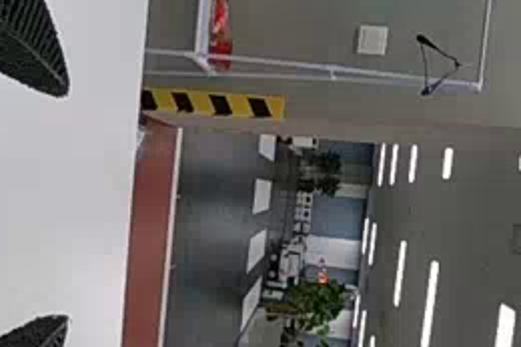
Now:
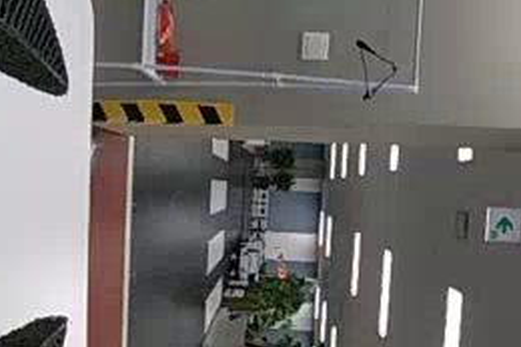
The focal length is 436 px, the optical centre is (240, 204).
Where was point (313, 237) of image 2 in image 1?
[356, 244]
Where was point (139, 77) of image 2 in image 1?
[190, 65]
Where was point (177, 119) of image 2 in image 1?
[226, 111]
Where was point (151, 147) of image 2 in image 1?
[198, 140]
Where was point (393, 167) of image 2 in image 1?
[446, 174]
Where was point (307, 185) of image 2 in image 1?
[354, 191]
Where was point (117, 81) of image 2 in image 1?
[168, 69]
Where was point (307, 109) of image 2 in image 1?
[360, 104]
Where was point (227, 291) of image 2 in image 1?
[265, 292]
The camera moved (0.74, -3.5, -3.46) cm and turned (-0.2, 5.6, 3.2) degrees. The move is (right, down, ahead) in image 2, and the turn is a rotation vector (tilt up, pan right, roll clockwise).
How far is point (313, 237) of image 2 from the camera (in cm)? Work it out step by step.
In image 1: (356, 244)
Lens distortion: small
Without the rotation = (356, 244) rotated by (0.2, -5.6, -3.2) degrees = (313, 236)
Shift in y = 236 - 237 = -1 px, too small to triangulate
Estimated depth ~ 1198.0 cm
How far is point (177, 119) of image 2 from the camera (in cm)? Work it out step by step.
In image 1: (226, 111)
Lens distortion: small
Without the rotation = (226, 111) rotated by (0.2, -5.6, -3.2) degrees = (178, 111)
Shift in y = 111 - 119 = -8 px, too small to triangulate
Estimated depth ~ 208.3 cm
